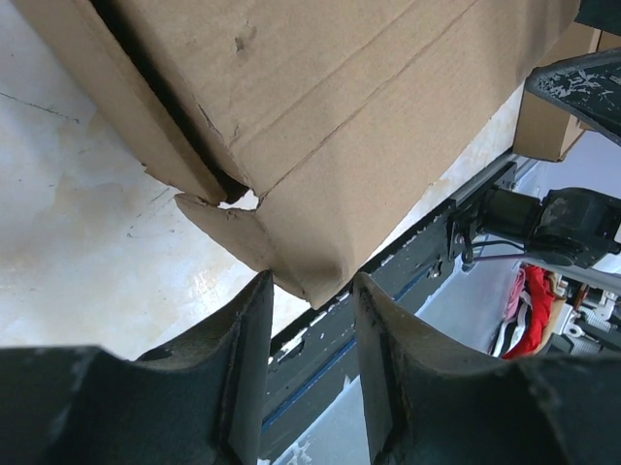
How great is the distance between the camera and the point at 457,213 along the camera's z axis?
45.1 centimetres

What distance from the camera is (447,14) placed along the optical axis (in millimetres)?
153

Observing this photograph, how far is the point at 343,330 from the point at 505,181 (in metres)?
0.351

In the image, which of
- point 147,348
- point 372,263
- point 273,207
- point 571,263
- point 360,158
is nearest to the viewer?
point 273,207

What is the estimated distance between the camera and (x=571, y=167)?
70.6 centimetres

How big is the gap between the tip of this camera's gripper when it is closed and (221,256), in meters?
0.088

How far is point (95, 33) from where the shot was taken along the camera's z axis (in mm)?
92

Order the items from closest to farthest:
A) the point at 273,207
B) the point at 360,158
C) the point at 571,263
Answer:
the point at 273,207
the point at 360,158
the point at 571,263

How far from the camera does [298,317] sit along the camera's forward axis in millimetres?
298

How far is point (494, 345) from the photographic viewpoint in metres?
0.963

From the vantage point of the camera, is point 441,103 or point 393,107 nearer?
point 393,107

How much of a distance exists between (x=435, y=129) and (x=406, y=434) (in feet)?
0.455

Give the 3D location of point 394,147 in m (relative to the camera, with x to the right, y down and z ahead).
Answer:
(0.032, -0.035, 0.154)

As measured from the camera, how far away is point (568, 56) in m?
0.455

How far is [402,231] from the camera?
37.8cm

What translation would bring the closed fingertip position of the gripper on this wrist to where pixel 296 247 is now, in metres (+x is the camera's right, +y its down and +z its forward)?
(-0.008, -0.014, -0.017)

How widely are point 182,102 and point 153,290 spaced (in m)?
0.122

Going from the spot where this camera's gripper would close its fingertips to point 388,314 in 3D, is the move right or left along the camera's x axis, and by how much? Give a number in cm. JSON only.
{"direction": "right", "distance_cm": 1.8}

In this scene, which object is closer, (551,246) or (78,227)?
(78,227)

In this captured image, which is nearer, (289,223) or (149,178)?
(289,223)

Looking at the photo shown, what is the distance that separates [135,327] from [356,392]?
0.952 feet

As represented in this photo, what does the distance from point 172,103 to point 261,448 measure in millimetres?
295

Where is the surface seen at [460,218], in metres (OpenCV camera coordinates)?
(0.176, -0.018, 0.458)

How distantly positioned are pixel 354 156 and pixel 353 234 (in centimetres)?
3.3

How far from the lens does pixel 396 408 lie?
0.235ft

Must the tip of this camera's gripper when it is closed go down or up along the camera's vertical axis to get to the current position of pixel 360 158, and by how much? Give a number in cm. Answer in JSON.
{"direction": "up", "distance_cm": 4.7}

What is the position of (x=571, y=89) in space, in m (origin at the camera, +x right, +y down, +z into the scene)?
(0.130, -0.073, 0.190)
